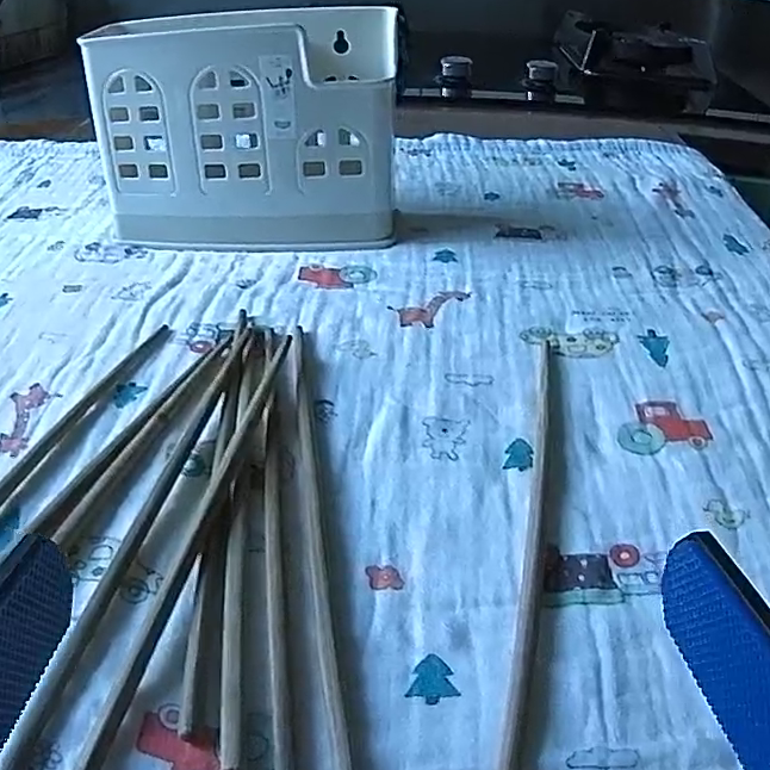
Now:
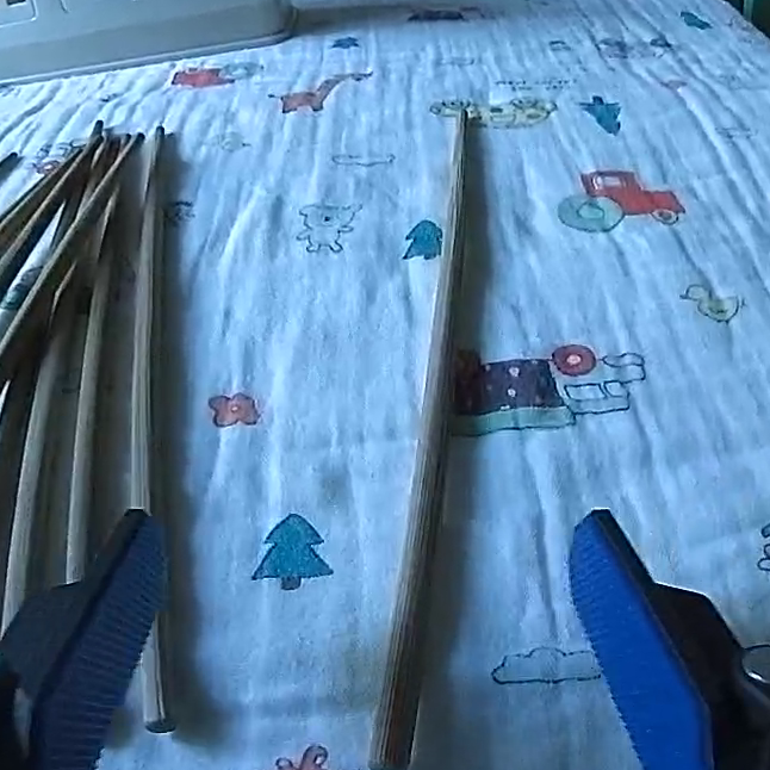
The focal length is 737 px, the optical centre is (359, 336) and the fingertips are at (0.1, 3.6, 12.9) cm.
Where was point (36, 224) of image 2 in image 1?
[205, 405]
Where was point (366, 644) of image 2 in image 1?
[484, 740]
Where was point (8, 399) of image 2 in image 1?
[205, 554]
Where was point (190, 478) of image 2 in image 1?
[356, 625]
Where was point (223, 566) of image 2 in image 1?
[384, 687]
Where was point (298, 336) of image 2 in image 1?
[429, 525]
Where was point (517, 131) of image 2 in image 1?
[588, 361]
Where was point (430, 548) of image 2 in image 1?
[528, 679]
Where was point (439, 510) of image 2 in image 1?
[533, 656]
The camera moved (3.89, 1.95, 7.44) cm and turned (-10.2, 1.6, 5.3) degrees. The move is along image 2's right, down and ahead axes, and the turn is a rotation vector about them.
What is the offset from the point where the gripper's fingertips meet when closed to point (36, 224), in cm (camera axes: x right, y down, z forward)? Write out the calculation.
Same point in image 1: (205, 405)
Lens distortion: too large to triangulate
Depth by eye ≈ 23.9 cm
Right of the camera ≈ -11.3 cm
Down from the camera ≈ -3.9 cm
From the fingertips = (right, down, depth) − fingertips = (-11.3, -3.9, 23.9) − (0.1, 3.6, 12.9) = (-11.4, -7.5, 11.0) cm
Between the fingers? no
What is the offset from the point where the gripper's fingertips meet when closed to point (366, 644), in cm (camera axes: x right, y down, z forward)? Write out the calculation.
Same point in image 1: (484, 740)
Lens distortion: too large to triangulate
Depth by eye ≈ 13.5 cm
Right of the camera ≈ 0.1 cm
Down from the camera ≈ 6.0 cm
From the fingertips = (right, down, depth) − fingertips = (0.1, 6.0, 13.5) − (0.1, 3.6, 12.9) = (0.0, 2.4, 0.6) cm
Between the fingers? no
